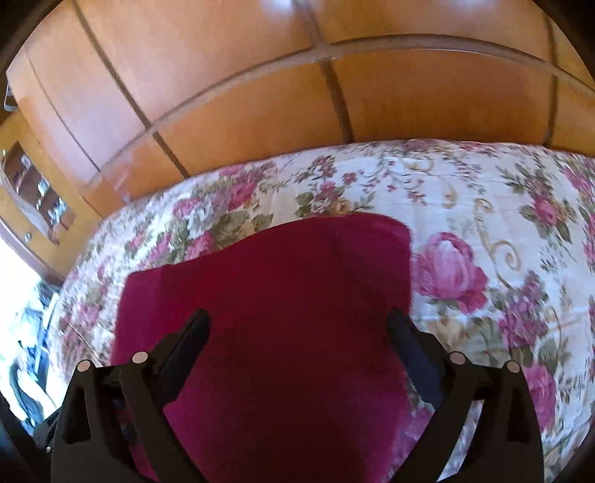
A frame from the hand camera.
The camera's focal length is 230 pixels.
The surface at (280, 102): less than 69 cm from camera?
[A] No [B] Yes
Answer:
B
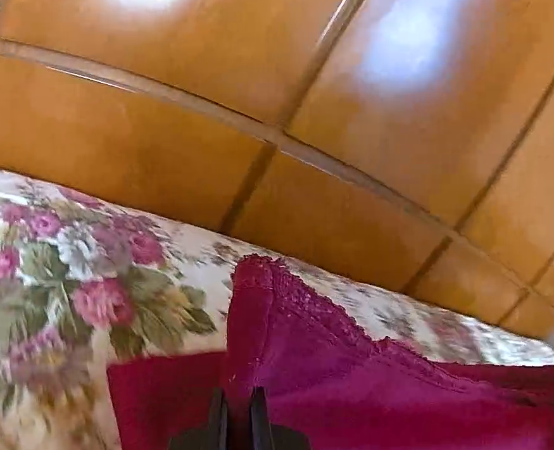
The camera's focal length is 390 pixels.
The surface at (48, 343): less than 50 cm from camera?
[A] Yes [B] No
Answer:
A
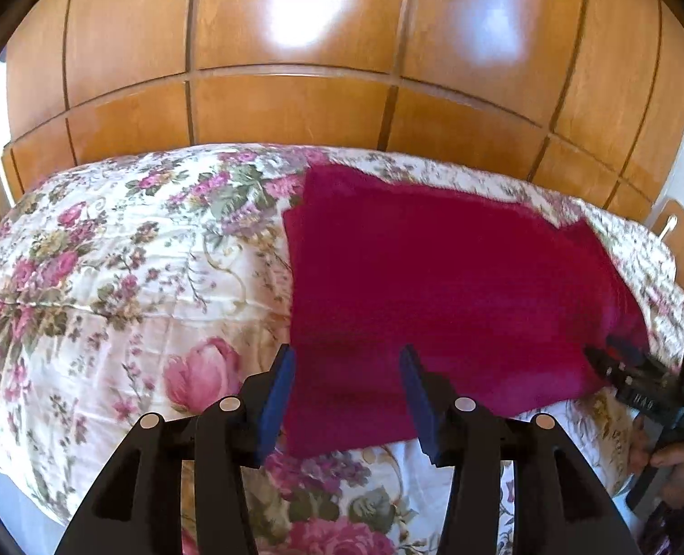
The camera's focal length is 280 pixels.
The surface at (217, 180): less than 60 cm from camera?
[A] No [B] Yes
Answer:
B
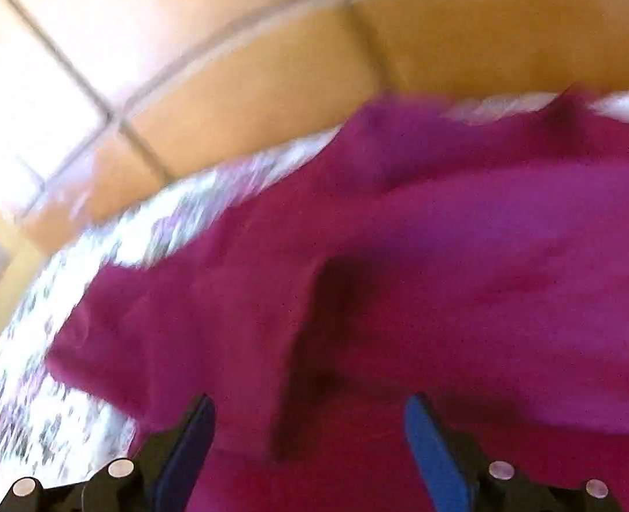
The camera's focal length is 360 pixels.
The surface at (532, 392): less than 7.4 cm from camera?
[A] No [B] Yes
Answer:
A
